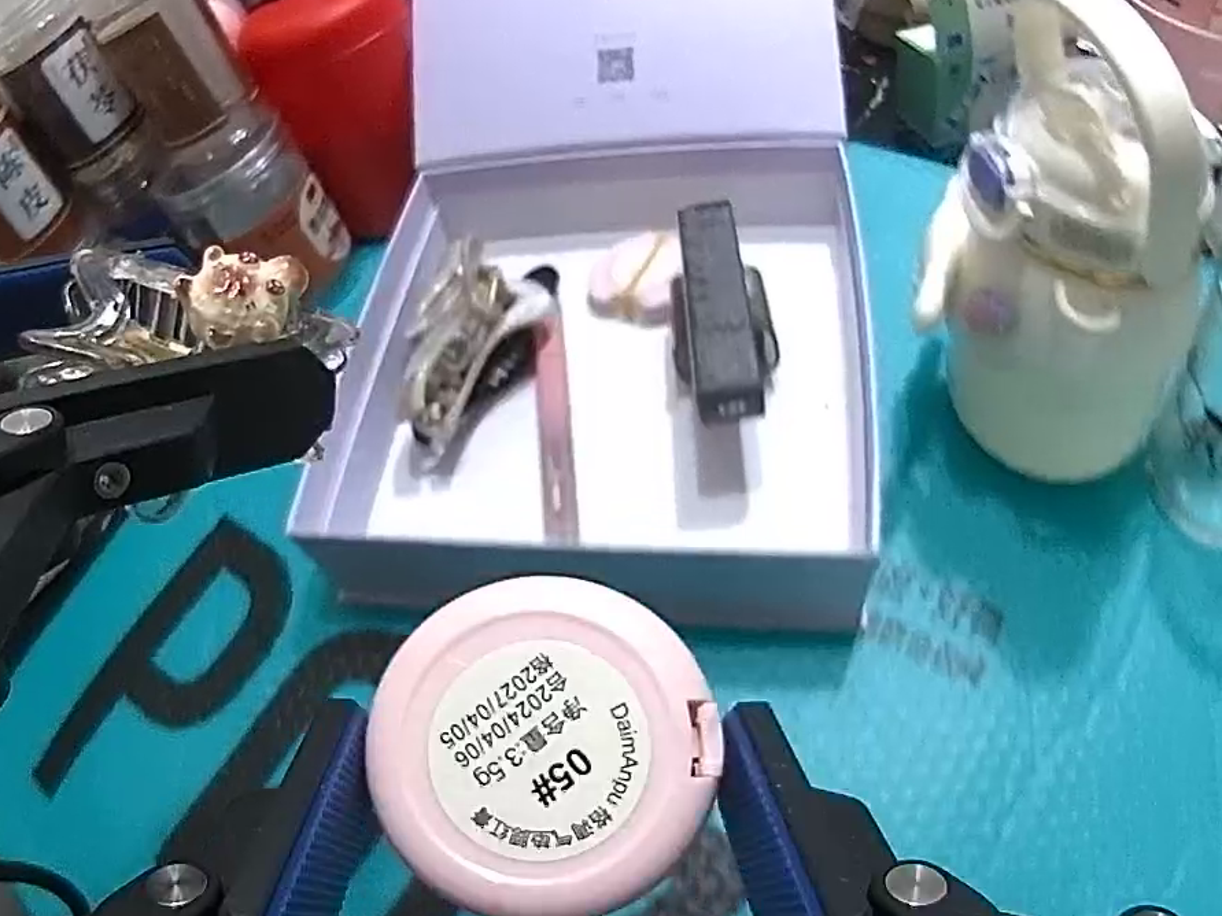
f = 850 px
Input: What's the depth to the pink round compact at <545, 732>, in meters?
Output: I'd say 0.107 m.
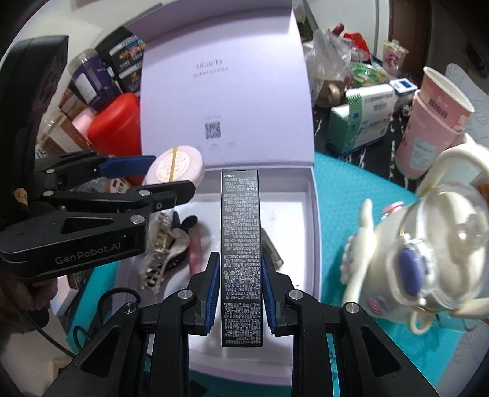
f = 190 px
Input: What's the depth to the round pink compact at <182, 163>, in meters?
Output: I'd say 0.151 m.
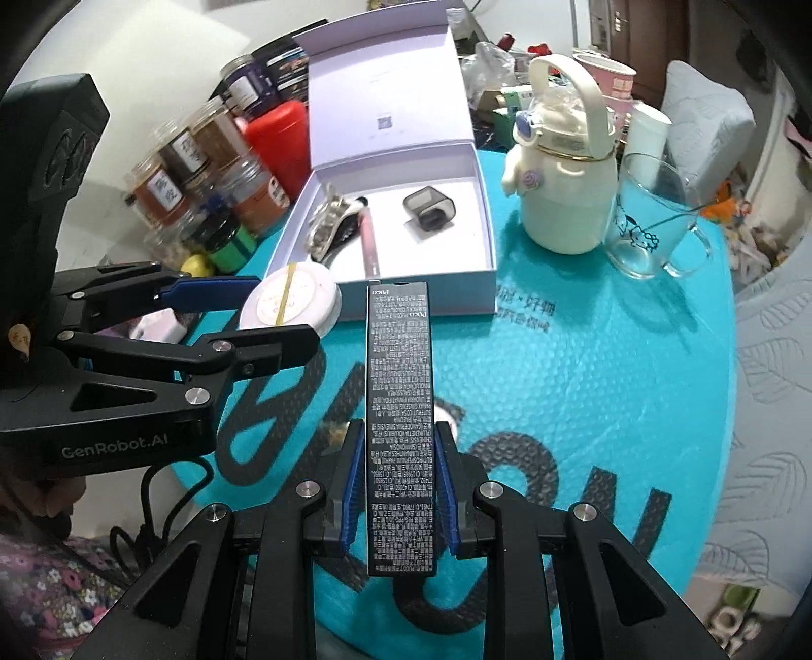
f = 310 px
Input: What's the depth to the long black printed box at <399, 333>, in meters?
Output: I'd say 0.120 m.
